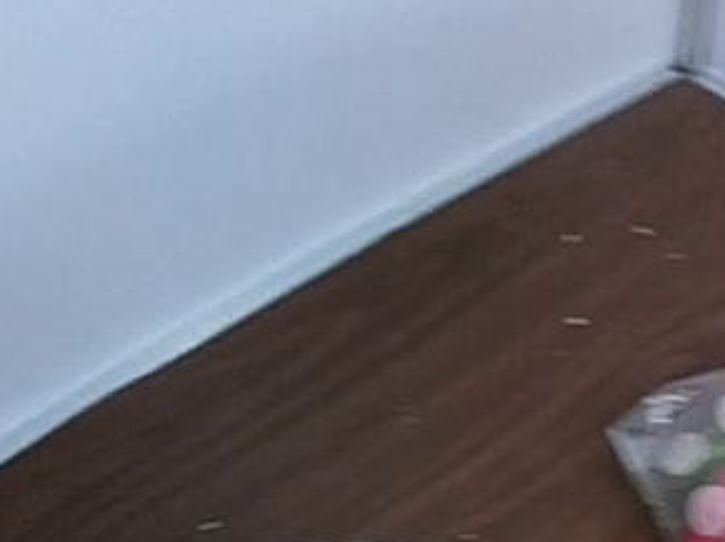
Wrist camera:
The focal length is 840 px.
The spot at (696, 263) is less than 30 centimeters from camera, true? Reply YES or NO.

NO

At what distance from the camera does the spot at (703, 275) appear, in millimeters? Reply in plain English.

The spot at (703, 275) sits 588 millimeters from the camera.

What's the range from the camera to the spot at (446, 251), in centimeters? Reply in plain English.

In this image, the depth of the spot at (446, 251) is roughly 63.4 centimeters.

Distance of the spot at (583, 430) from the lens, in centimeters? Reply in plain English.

From the lens, the spot at (583, 430) is about 50.2 centimeters away.

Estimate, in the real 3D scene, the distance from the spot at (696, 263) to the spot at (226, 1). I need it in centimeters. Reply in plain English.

The estimated distance from the spot at (226, 1) to the spot at (696, 263) is 38.3 centimeters.

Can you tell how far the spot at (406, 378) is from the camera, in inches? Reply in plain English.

The estimated depth of the spot at (406, 378) from the camera is 21.6 inches.

